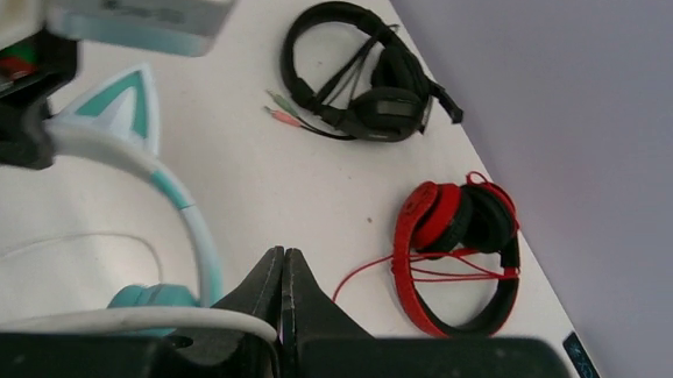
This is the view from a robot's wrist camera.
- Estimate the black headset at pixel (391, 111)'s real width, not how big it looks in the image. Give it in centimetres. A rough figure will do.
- Around 19 cm.
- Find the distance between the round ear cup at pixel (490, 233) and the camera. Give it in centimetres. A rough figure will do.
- Around 53 cm.
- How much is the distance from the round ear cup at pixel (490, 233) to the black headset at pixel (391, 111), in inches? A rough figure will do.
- Around 7 in.
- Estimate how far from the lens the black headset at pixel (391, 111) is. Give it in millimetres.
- Around 508 mm.
